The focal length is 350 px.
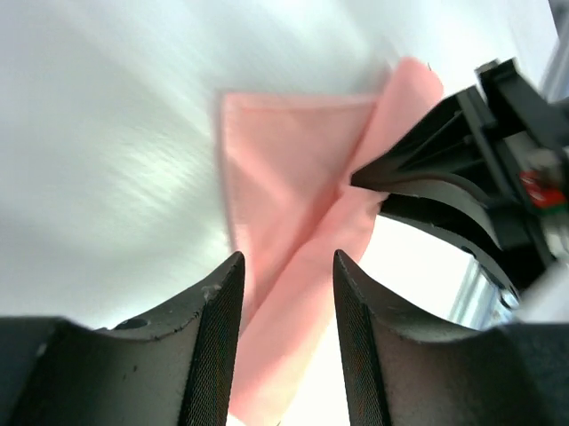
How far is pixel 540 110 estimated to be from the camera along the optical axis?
133mm

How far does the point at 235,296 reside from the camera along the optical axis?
0.12m

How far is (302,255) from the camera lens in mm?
209

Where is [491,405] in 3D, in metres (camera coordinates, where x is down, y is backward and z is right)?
(0.021, -0.037, 0.022)

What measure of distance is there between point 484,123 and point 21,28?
0.19 metres

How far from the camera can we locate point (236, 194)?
0.19 metres

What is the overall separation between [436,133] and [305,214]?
8.8 cm

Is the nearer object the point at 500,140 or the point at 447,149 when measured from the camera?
the point at 500,140

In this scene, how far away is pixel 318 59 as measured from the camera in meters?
0.22

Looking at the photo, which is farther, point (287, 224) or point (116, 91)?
point (287, 224)

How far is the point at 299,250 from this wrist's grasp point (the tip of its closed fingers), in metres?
0.07

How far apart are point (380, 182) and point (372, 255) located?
81mm

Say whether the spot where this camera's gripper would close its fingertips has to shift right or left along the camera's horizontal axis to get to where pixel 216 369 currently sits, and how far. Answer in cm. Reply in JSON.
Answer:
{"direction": "left", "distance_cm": 1.8}

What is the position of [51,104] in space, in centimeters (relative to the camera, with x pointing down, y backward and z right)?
(-4.5, -14.1, -9.7)

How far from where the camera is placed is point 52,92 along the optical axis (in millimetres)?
140

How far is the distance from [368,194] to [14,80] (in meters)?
0.18

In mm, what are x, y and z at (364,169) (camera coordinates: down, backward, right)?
(-28, -220, 47)

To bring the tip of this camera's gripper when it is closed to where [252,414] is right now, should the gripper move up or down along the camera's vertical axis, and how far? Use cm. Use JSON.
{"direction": "down", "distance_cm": 8.6}

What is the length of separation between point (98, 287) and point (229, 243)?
67 mm

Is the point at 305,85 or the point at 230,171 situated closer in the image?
the point at 230,171

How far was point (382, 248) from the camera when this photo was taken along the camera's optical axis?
270 mm

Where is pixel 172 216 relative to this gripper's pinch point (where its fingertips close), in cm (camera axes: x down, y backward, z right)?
(-1.8, -2.4, -5.6)

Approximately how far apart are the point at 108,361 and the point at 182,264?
5.30 inches

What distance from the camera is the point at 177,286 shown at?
0.18 meters

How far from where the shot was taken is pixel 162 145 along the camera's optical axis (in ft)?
0.55

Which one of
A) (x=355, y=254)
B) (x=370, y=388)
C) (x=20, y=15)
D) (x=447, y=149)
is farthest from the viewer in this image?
(x=355, y=254)

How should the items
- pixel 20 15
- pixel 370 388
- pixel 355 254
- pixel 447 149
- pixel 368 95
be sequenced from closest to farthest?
1. pixel 370 388
2. pixel 20 15
3. pixel 447 149
4. pixel 355 254
5. pixel 368 95
